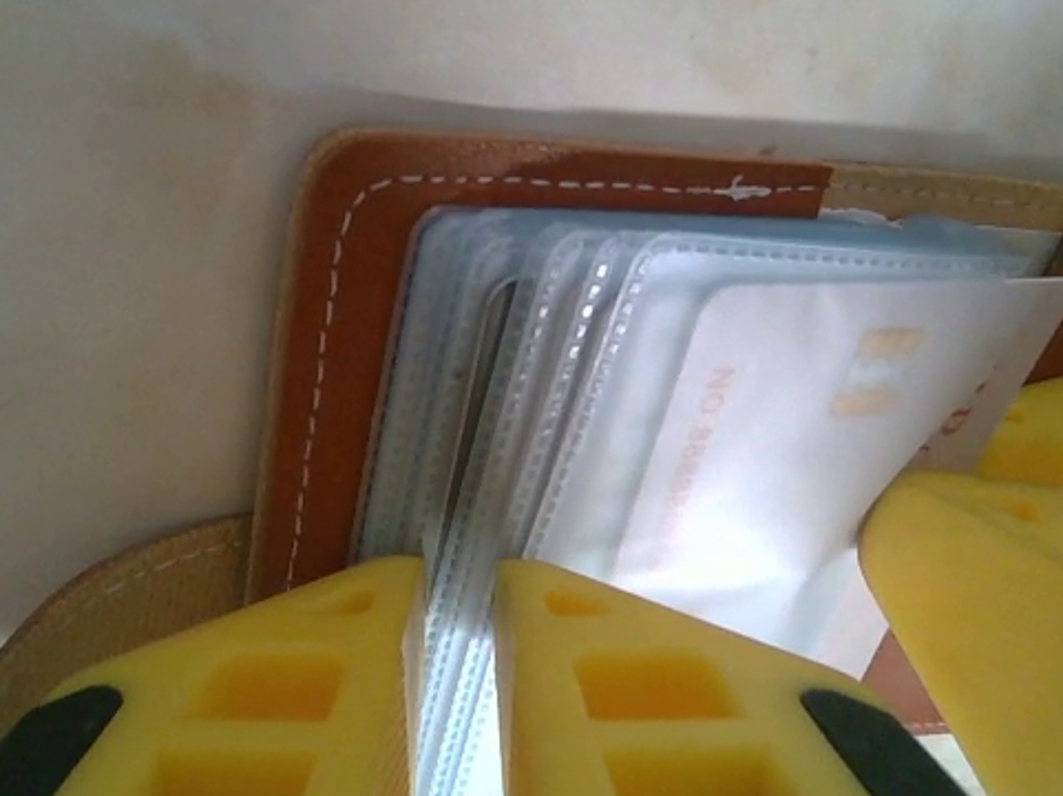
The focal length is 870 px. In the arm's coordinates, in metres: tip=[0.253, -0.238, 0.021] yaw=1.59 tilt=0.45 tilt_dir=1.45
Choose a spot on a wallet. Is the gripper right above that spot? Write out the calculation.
Wallet: at (367, 186)
Spot straight below the gripper: (461, 599)
Error right in the picture ≈ -0.007 m
Error up in the picture ≈ 0.047 m
Picture right, in the arm's axes = (cos(yaw), sin(yaw)) = (cos(1.59), sin(1.59)) = (-0.019, 1.000)
Picture up, in the arm's axes = (-sin(yaw), cos(yaw)) = (-1.000, -0.019)
Move = error right × picture right + error up × picture up = -0.007 × (-0.019, 1.000) + 0.047 × (-1.000, -0.019) = (-0.047, -0.008) m
New position = tip + move = (0.253, -0.238) + (-0.047, -0.008) = (0.206, -0.246) m
Length of the move = √((-0.047)² + (-0.008)²) = 0.048 m
Lined up (within 0.02 m)? 0.048 ≥ 0.02, so no
